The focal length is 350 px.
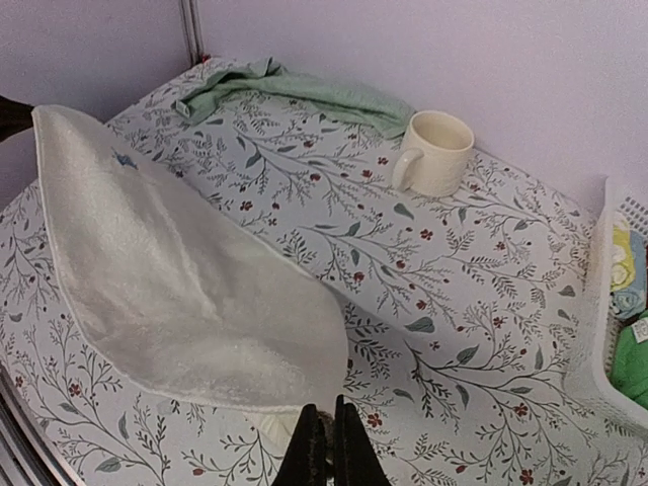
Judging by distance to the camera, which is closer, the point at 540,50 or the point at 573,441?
the point at 573,441

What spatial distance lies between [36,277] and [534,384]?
2.095 ft

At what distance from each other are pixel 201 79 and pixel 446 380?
696 mm

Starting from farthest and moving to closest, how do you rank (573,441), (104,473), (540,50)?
(540,50), (573,441), (104,473)

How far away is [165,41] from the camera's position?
641mm

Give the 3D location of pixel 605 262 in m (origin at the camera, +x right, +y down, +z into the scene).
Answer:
(0.303, 0.024, 0.288)

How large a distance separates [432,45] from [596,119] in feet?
0.906

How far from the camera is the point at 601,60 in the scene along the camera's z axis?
31.7cm

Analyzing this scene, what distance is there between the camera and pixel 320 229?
0.424 m

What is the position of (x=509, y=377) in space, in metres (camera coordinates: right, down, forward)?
(0.200, 0.148, 0.319)

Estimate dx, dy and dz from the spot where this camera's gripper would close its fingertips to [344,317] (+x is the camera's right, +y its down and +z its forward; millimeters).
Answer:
(19, 29, 267)

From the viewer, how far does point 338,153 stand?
20.01 inches

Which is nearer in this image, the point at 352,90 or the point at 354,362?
the point at 354,362

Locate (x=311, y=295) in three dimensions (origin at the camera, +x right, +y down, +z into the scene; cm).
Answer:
(-1.5, 5.5, 35.0)

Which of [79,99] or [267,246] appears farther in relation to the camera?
[79,99]

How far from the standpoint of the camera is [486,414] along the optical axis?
0.297m

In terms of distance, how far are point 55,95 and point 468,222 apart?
2.479 ft

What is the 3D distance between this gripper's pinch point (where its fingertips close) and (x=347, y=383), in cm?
24.1

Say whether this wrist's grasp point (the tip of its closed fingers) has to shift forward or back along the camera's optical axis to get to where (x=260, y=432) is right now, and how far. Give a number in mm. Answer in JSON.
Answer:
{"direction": "forward", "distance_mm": 191}

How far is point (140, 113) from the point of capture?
0.568 meters

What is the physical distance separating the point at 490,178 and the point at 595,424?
38.7cm

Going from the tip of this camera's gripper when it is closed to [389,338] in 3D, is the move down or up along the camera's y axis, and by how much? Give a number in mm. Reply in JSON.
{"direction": "down", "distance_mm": 49}

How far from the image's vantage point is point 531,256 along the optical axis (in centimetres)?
41.3

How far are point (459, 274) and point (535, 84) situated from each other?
307 millimetres

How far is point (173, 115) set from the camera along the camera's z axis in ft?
1.843

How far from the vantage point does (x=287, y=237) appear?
1.361 ft

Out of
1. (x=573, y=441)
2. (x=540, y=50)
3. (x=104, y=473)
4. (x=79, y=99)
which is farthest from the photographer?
(x=79, y=99)
